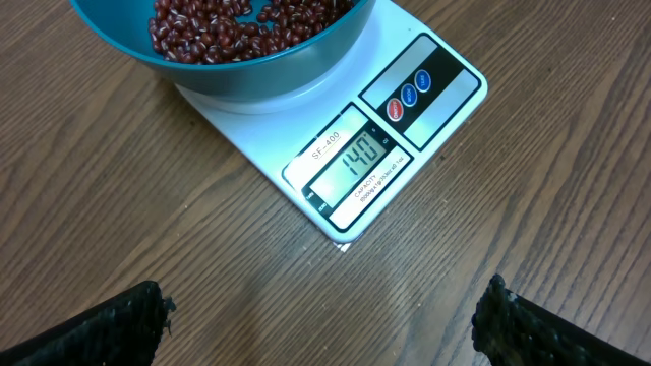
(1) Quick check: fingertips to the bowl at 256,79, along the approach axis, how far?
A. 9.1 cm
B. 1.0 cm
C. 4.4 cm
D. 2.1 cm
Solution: A
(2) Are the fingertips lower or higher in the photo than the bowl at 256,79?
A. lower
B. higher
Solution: A
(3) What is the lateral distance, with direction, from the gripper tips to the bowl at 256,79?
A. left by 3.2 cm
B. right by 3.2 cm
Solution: A
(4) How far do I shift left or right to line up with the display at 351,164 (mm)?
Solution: Right by 16 mm
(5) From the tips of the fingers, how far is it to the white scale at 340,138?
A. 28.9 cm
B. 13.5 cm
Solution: B
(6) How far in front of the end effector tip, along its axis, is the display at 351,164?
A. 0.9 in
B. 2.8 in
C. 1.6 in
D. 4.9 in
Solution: D
